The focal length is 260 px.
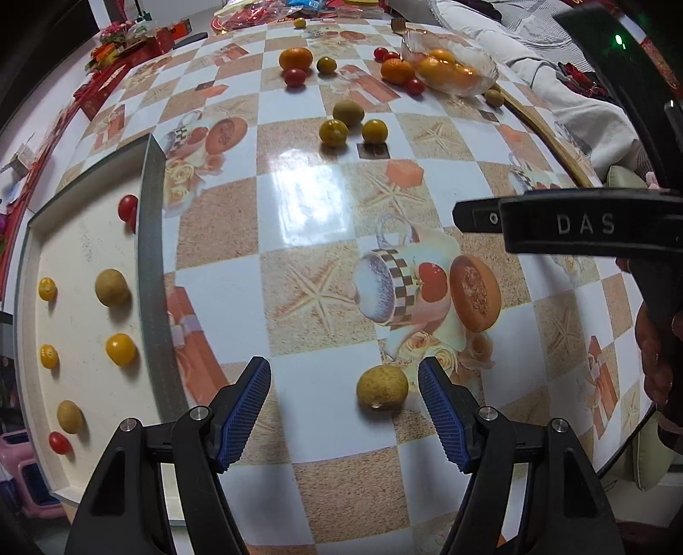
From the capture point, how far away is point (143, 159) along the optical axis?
0.170 meters

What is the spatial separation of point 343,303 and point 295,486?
120 mm

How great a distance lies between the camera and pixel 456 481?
0.425 ft

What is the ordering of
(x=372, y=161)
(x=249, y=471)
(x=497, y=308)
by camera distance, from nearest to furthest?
1. (x=249, y=471)
2. (x=497, y=308)
3. (x=372, y=161)

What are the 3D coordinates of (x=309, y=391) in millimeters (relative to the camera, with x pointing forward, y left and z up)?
(143, 20, -57)

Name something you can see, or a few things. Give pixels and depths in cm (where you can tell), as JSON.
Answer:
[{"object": "checkered tablecloth", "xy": [307, 200], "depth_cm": 17.6}, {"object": "small red tomato", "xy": [59, 442]}, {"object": "round yellow-brown fruit", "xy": [381, 386], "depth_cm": 12.5}]

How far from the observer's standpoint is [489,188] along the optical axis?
0.191 m

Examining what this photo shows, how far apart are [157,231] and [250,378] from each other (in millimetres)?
143

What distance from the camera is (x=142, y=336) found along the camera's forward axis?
0.111 metres

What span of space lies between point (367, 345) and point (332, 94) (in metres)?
0.242

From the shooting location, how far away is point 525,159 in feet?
0.688

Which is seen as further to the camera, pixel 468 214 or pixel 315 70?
pixel 315 70

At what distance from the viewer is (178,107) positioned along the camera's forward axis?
8.21 inches

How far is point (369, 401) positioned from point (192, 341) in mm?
115

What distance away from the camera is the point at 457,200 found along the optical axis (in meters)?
0.184

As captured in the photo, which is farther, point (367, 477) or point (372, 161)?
point (372, 161)

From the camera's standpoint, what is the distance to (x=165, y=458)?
58 mm

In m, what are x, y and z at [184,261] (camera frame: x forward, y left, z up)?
(0.160, 0.112, 0.021)
